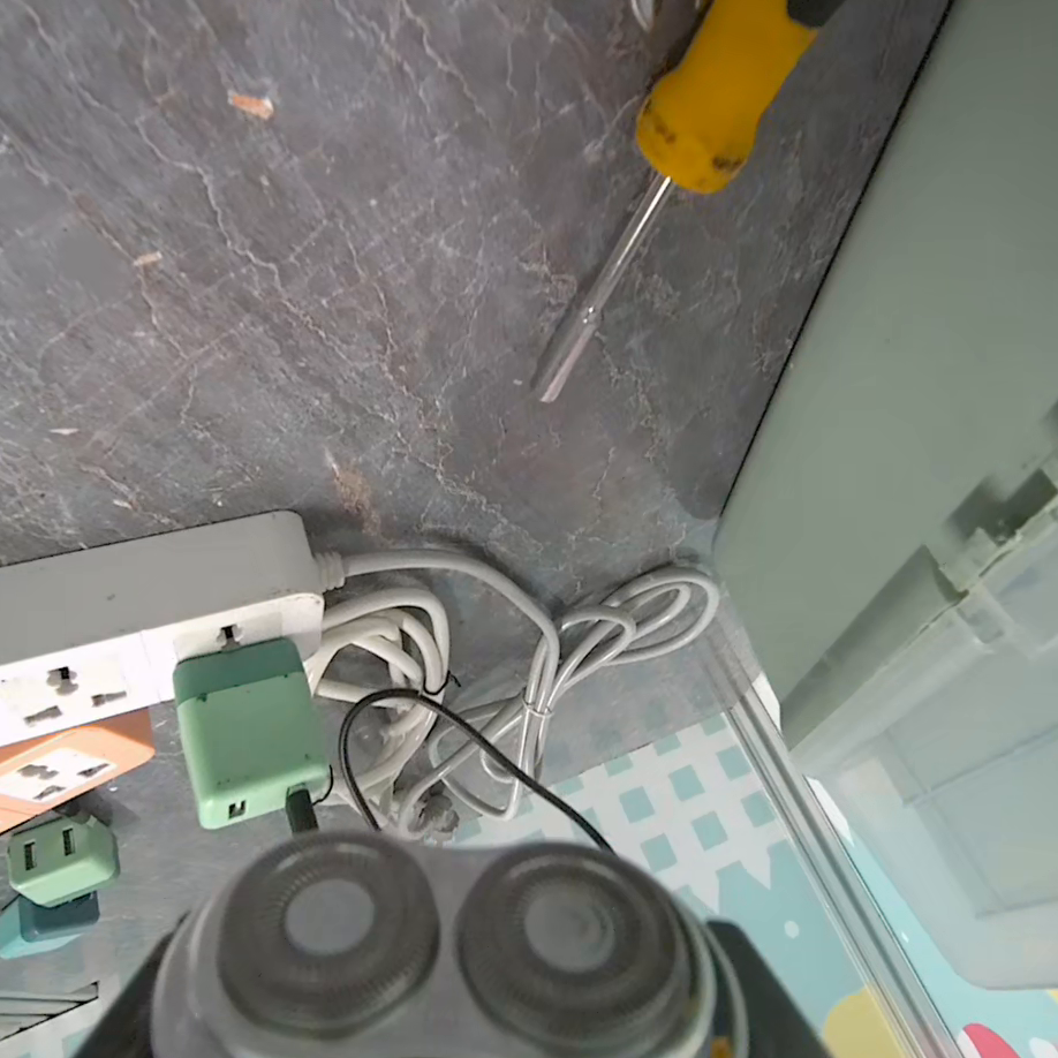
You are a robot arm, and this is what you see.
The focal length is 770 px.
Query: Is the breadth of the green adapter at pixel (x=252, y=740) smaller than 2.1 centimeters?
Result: No.
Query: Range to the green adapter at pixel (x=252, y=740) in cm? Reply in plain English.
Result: The camera's distance to the green adapter at pixel (x=252, y=740) comes out to 24.0 centimeters.
